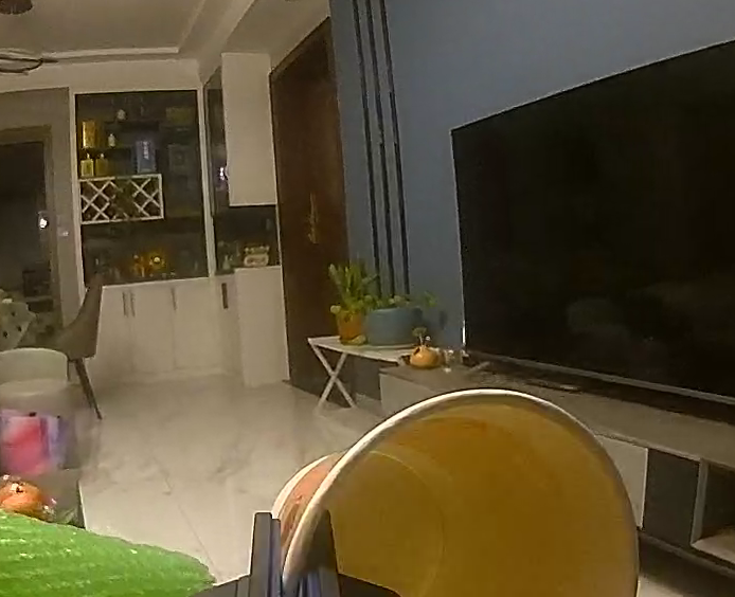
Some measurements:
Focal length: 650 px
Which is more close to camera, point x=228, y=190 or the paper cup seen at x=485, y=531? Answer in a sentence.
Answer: Comparing how far point x=228, y=190 and the paper cup seen at x=485, y=531 are from the camera, the nearer is the paper cup seen at x=485, y=531.
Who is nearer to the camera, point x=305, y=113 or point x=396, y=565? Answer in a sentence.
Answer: Of point x=305, y=113 and point x=396, y=565, the shallower in depth is point x=396, y=565.
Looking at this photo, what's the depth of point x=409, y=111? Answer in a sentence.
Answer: Seen from the camera, point x=409, y=111 lies at a depth of 2.96 m.
